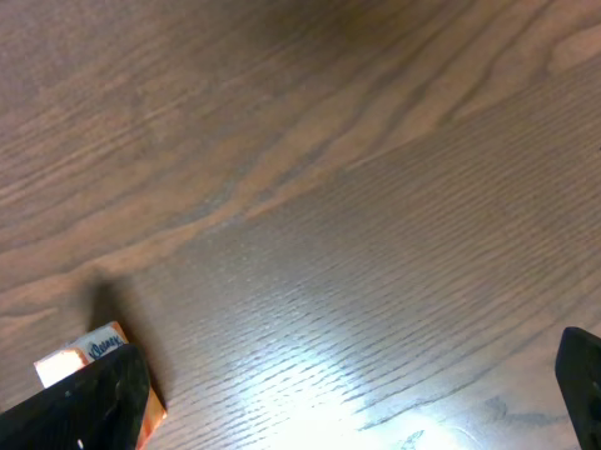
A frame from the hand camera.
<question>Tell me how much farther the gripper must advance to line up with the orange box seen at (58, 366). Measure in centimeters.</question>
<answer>10.0 cm</answer>
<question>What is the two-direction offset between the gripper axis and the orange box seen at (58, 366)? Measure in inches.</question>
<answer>left by 6.3 in, down by 3.8 in</answer>
